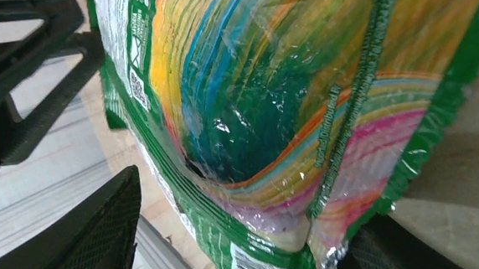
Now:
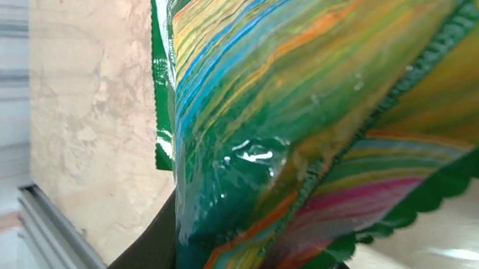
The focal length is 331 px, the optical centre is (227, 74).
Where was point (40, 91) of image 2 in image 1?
[90, 107]
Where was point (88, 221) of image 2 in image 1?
[168, 228]
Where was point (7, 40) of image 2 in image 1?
[53, 67]
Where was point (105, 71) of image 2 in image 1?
hidden
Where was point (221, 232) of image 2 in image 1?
moved
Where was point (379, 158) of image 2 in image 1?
moved
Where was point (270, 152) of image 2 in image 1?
moved
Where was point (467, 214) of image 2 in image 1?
out of view
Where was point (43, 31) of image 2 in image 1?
hidden
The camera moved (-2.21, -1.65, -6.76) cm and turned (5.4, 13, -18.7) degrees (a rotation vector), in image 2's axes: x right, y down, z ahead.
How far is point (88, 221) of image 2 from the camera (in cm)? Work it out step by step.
In image 1: (168, 228)
Lens distortion: small
Corrected for the turn = (168, 228) rotated by (-5.4, -13, 18.7) degrees = (21, 239)
Disparity in x = 21 − 88 = -67 px
Pixels from centre = 21 − 227 = -206 px
Depth = (focal length × move right − pixels from centre × move ahead) / disparity = (331 × (-2.21) − (-206) × (-6.76)) / (-67) = (-731.51 − 1392.56) / (-67) = -2124.07 / (-67) = 31.7 cm
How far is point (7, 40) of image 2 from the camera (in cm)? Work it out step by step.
In image 1: (53, 67)
Lens distortion: small
Corrected for the turn = (53, 67) rotated by (-5.4, -13, 18.7) degrees = (-46, 21)
Disparity in x = -46 − 7 = -53 px
Pixels from centre = -46 − 227 = -273 px
Depth = (focal length × move right − pixels from centre × move ahead) / disparity = (331 × (-2.21) − (-273) × (-6.76)) / (-53) = (-731.51 − 1845.48) / (-53) = -2576.99 / (-53) = 48.6 cm
